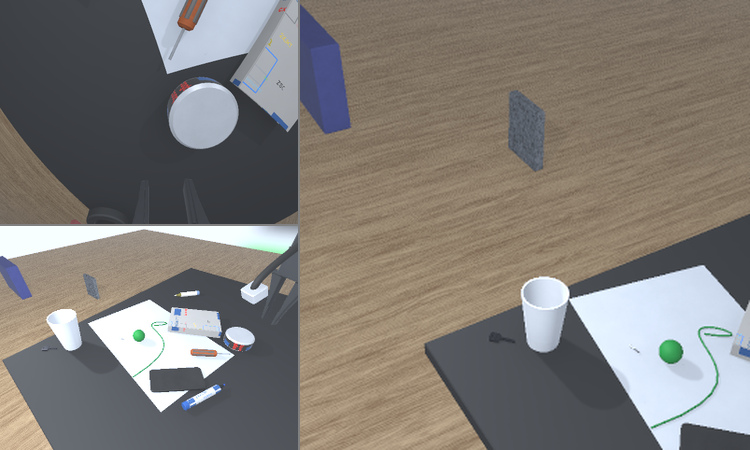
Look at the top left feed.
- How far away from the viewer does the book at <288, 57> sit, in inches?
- That's 6.6 inches.
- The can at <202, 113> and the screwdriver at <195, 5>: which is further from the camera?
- The can sits farther back.
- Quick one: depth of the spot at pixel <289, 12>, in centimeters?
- It's roughly 14.5 centimeters from the lens.
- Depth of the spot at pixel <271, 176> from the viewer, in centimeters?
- Around 28.2 centimeters.
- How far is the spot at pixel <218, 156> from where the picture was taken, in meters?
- The camera is 0.260 meters from the spot at pixel <218, 156>.
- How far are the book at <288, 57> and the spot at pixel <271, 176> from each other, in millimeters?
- Straight line: 235 millimeters.
